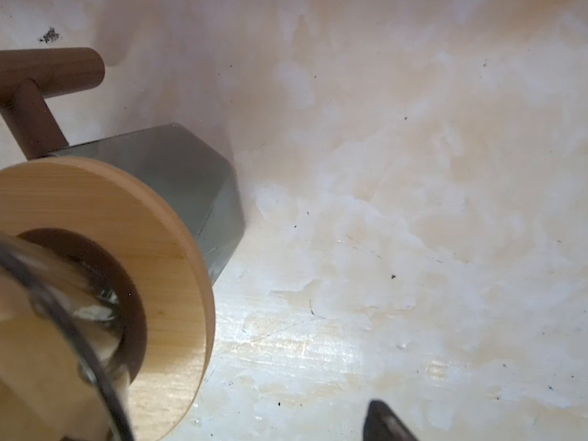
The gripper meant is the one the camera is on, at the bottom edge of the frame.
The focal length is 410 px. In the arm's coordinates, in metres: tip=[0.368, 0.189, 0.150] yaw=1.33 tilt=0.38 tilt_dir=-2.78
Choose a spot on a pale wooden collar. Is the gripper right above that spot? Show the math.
Pale wooden collar: pixel (166, 258)
Where the gripper would land: (284, 249)
Error right in the image ≈ -0.027 m
Error up in the image ≈ 0.026 m, after correcting for the viewing angle (in raw pixels, the point is below the landing spot)
Image right, in the arm's axes = (cos(yaw), sin(yaw)) = (cos(1.33), sin(1.33)) = (0.238, 0.971)
Image up, in the arm's axes = (-sin(yaw), cos(yaw)) = (-0.971, 0.238)
Move = error right × image right + error up × image up = -0.027 × (0.238, 0.971) + 0.026 × (-0.971, 0.238) = (-0.032, -0.020) m
Goal = tip + move = (0.368, 0.189) + (-0.032, -0.020) = (0.336, 0.169) m
Length of the move = √((-0.032)² + (-0.020)²) = 0.038 m
Lined up (within 0.02 m)? 0.038 ≥ 0.02, so no
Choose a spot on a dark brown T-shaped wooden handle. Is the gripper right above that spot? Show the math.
Dark brown T-shaped wooden handle: pixel (27, 84)
Where the gripper would land: (284, 249)
Error right in the image ≈ -0.095 m
Error up in the image ≈ 0.080 m
Image right, in the arm's axes = (cos(yaw), sin(yaw)) = (cos(1.33), sin(1.33)) = (0.238, 0.971)
Image up, in the arm's axes = (-sin(yaw), cos(yaw)) = (-0.971, 0.238)
Move = error right × image right + error up × image up = -0.095 × (0.238, 0.971) + 0.080 × (-0.971, 0.238) = (-0.100, -0.073) m
Goal = tip + move = (0.368, 0.189) + (-0.100, -0.073) = (0.268, 0.116) m
Length of the move = √((-0.100)² + (-0.073)²) = 0.124 m
Lined up (within 0.02 m)? 0.124 ≥ 0.02, so no
